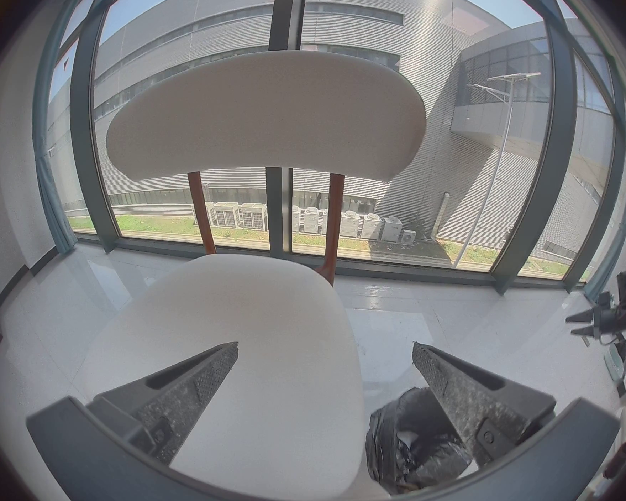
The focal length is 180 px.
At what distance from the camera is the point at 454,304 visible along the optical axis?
825mm

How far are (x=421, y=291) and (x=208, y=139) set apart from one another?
1.069 metres

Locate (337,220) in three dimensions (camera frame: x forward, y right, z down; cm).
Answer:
(36.9, 4.8, -6.1)

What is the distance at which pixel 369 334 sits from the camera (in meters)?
0.691

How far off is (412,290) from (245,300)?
908 mm

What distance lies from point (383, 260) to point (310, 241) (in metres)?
0.430

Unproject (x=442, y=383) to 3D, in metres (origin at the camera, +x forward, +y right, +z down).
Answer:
(0.059, 0.056, 0.058)

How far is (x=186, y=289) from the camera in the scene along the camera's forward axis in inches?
10.95

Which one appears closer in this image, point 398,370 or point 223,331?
point 223,331

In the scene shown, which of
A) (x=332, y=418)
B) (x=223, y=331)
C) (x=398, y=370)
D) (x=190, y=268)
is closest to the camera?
(x=332, y=418)

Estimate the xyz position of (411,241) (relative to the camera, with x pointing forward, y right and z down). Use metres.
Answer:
(0.945, 0.543, -0.051)

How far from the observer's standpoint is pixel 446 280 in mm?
947

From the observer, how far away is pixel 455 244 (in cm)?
92.7

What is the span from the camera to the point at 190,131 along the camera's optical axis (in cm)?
20.1

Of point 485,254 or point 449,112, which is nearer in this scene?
point 449,112

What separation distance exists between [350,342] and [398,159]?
24.7 centimetres

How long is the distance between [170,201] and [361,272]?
3.630ft

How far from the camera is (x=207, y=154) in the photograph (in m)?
0.242

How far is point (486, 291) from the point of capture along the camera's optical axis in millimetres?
916

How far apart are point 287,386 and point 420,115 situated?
1.027ft

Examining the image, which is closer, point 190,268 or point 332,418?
point 332,418

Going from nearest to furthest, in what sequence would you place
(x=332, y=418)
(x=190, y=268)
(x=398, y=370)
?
(x=332, y=418)
(x=190, y=268)
(x=398, y=370)

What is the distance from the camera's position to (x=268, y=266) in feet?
1.108
